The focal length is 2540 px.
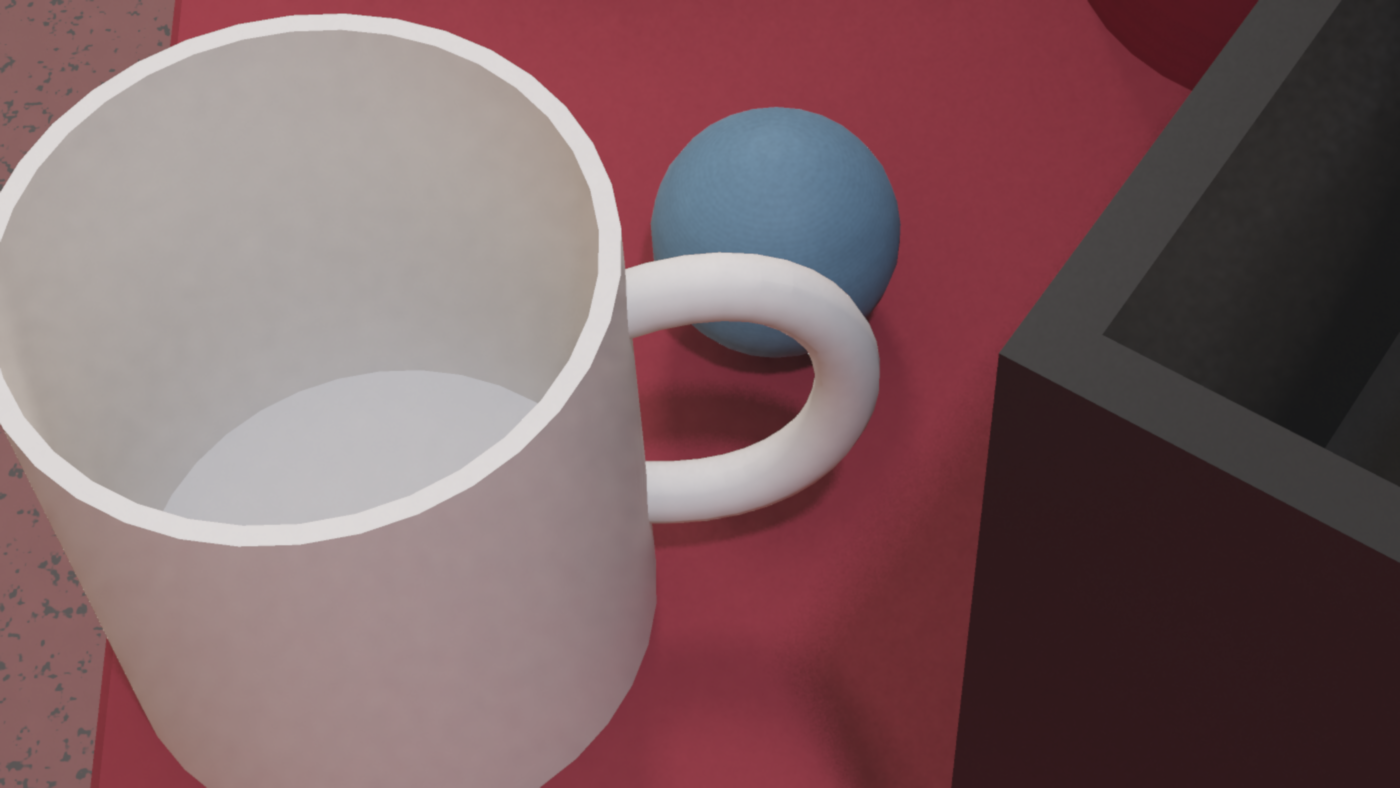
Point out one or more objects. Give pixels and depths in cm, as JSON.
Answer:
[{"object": "ball", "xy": [781, 209], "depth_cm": 41.5}]

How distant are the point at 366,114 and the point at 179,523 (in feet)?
0.282

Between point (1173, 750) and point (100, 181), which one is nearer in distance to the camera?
point (1173, 750)

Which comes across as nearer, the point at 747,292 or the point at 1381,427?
the point at 747,292

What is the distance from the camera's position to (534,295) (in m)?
0.409

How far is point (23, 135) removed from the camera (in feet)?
5.022

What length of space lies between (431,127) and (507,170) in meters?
0.013

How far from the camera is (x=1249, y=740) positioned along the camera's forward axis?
270 mm

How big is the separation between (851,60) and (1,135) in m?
1.143

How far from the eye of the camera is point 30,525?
1381mm

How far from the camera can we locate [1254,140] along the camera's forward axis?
262 millimetres

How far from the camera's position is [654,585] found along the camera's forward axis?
418 mm

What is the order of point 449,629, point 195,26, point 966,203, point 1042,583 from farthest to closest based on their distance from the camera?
point 195,26
point 966,203
point 449,629
point 1042,583

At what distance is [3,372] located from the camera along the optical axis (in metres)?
0.342

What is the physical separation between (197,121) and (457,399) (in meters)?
0.082

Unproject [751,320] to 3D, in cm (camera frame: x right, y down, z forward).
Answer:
(0.7, -1.0, 36.2)

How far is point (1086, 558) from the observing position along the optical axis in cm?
26.2

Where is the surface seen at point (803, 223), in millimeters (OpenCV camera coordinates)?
(17, -28, 415)
